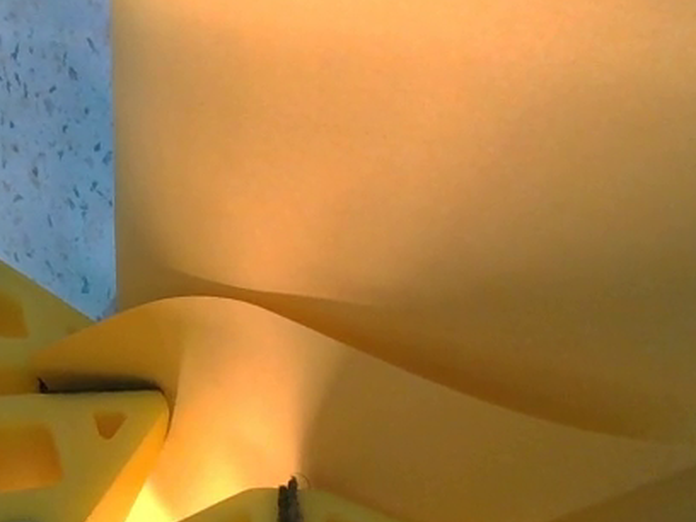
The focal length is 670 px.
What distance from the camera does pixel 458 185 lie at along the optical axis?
7.9cm

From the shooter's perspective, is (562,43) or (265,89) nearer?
(562,43)

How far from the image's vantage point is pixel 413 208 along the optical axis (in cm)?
8.3

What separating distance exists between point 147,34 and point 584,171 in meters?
0.069

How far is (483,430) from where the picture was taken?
0.263 feet

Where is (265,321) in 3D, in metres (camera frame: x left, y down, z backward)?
(0.012, 0.009, -0.096)

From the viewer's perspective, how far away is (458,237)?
0.263 ft

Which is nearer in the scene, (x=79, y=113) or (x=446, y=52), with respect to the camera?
(x=446, y=52)

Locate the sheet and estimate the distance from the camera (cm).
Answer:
(451, 84), 7.8 cm

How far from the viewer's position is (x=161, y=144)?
0.344 ft

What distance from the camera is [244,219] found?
0.098 meters

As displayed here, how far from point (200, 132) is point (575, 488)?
69 mm

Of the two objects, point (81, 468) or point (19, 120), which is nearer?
point (81, 468)

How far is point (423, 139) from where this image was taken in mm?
81

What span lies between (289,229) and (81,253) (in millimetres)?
53

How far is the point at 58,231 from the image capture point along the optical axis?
0.127m

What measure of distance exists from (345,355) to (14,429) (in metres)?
0.046

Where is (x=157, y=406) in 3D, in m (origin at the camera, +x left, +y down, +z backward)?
(0.031, 0.024, -0.106)
